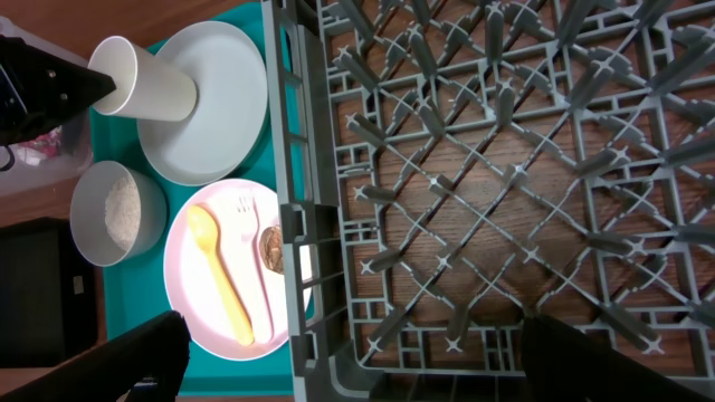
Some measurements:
The lateral move that lines the hand up with the white cup at (152, 95) is 207 millimeters to the left.
The along-axis distance from the fingertips to the white cup at (152, 95) works out to 302 millimeters.
The tool-frame vertical offset from the gripper line to the white cup at (152, 95) comes out to 15 millimeters up.
